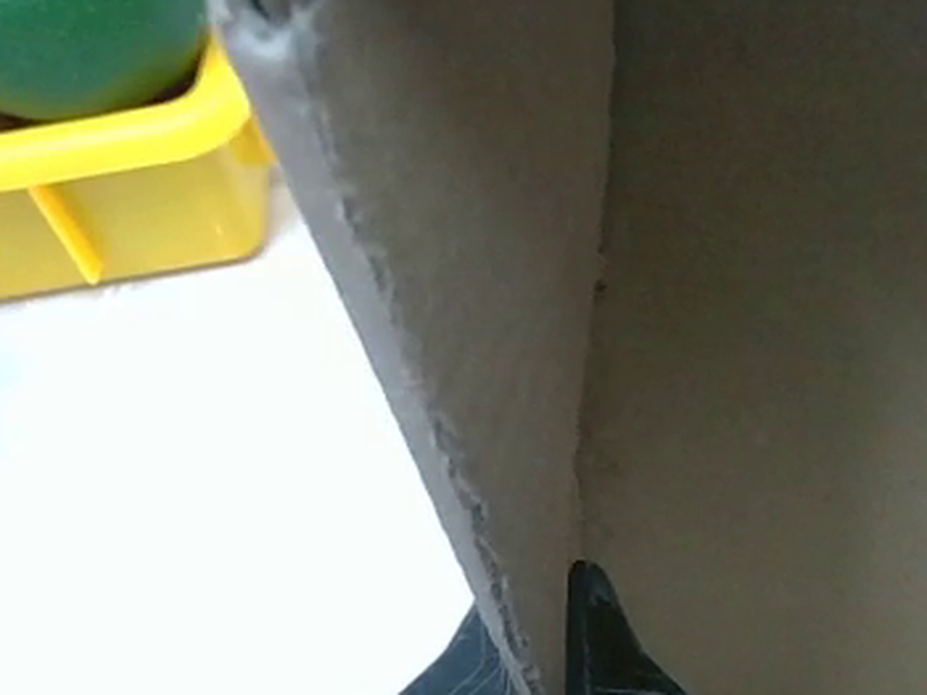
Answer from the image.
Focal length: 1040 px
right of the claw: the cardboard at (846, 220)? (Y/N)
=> Y.
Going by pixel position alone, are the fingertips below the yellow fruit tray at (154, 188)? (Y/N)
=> Y.
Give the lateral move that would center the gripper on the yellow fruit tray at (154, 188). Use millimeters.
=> 115 left
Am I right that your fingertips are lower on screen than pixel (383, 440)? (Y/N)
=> Y.
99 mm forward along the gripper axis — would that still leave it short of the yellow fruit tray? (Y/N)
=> Y.
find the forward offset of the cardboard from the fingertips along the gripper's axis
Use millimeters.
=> 31
